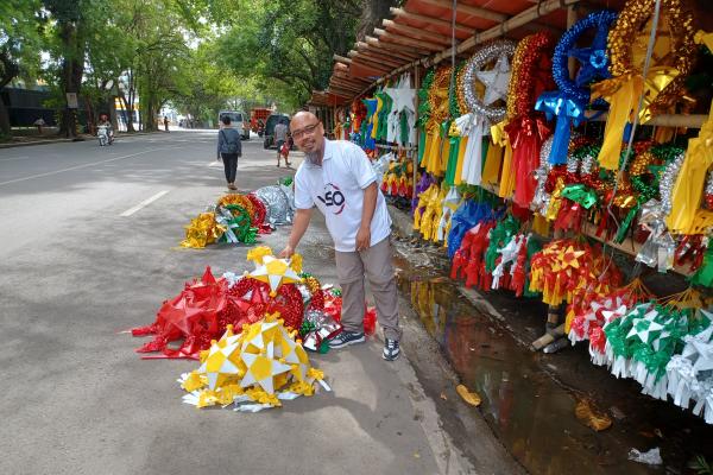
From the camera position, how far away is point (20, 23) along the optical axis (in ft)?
63.5

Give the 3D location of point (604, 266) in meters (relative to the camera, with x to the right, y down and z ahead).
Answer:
(1.74, 0.20, 3.53)

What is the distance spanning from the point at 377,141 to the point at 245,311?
290 inches

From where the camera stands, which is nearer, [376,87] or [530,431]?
[530,431]

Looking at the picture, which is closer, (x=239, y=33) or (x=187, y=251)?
(x=187, y=251)

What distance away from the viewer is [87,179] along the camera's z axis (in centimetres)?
1156

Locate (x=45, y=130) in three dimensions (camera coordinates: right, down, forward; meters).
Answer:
(-20.18, -6.98, 32.72)

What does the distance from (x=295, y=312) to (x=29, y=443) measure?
1.70 m

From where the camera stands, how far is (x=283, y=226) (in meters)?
8.16

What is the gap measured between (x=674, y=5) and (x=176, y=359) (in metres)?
3.66

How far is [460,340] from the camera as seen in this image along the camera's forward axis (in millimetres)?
4387

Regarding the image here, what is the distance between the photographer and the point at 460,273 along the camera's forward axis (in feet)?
17.6

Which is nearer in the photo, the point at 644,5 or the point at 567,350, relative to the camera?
the point at 644,5

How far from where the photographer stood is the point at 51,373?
10.5 feet

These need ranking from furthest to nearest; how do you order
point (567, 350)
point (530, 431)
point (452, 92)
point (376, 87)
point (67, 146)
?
point (67, 146), point (376, 87), point (452, 92), point (567, 350), point (530, 431)

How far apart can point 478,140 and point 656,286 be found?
197 centimetres

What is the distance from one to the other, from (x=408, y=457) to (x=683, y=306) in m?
1.73

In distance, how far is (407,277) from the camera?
20.1 feet

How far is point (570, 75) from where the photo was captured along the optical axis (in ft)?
11.6

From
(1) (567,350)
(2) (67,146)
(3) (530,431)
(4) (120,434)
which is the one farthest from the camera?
(2) (67,146)

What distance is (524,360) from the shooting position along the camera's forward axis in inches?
158

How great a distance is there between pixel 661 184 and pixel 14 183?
467 inches

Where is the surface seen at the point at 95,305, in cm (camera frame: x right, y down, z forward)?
(-225, 59, 434)
